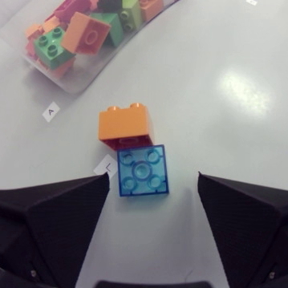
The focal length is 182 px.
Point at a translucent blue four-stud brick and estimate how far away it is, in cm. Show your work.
Location: (143, 171)
Endpoints: (140, 147), (144, 195)
Size in the image = √((144 − 140)² + (195 − 147)²) = 48 px
Actual size ≈ 3.0 cm
Depth = focal length × actual size / size in the image = 182 × 3.0 / 48 = 11.4 cm
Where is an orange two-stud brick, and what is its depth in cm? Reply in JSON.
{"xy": [124, 128], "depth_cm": 10.9}
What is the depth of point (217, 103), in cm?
14.0
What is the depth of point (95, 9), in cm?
10.7
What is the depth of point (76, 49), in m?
0.120
